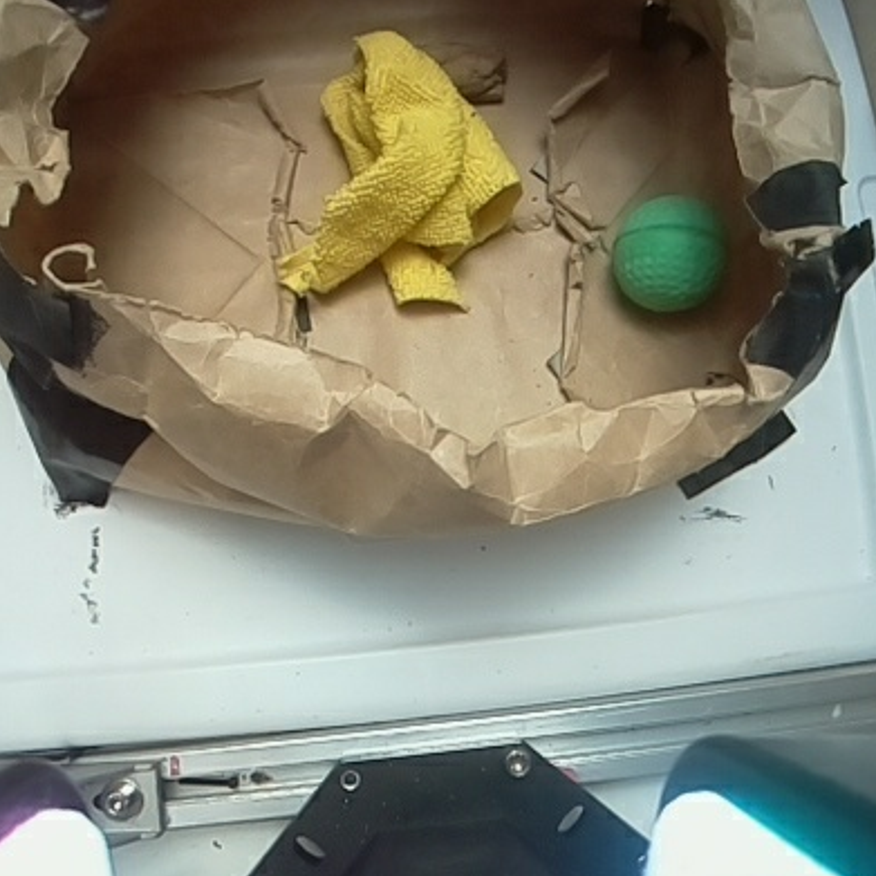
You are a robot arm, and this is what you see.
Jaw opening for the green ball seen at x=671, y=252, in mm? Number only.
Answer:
39
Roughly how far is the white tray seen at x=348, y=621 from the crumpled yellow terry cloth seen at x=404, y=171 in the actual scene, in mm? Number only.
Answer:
156
